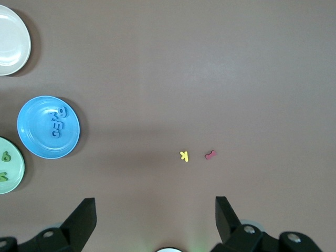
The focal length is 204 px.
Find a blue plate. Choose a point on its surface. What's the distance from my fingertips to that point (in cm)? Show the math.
Where the fingertips would meet: pixel (155, 200), depth ≈ 16.4 cm
Blue plate: pixel (37, 139), depth ≈ 64.3 cm
Ahead = object depth - fingertip depth = 64.3 - 16.4 = 47.9 cm
Right of the fingertips ≈ -41.1 cm
Down from the fingertips ≈ -2.0 cm
Total distance = sqrt(ahead^2 + right^2 + down^2) = sqrt(47.9^2 + (-41.1)^2 + (-2.0)^2) = 63.1 cm
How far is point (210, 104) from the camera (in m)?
0.615
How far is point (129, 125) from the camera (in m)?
0.637
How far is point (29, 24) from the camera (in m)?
0.601
